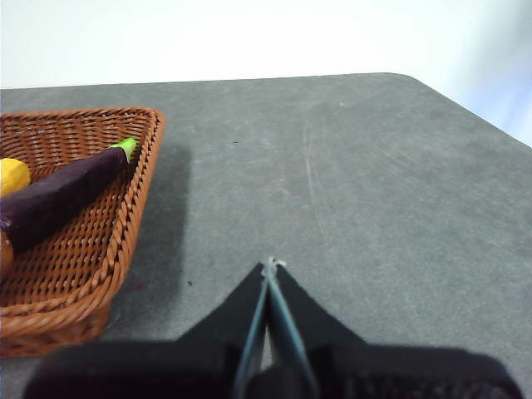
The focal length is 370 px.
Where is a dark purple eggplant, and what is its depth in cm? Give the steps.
Location: (62, 195)
Endpoints: (55, 171), (77, 215)
Size in the image = √((77 − 55)² + (215 − 171)²) = 49 px
Real size ≈ 4.1 cm
Distance from the camera = focal length × real size / size in the image = 370 × 4.1 / 49 = 31.0 cm
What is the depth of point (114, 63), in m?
0.666
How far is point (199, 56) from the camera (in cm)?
68.6
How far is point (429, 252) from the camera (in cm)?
31.7
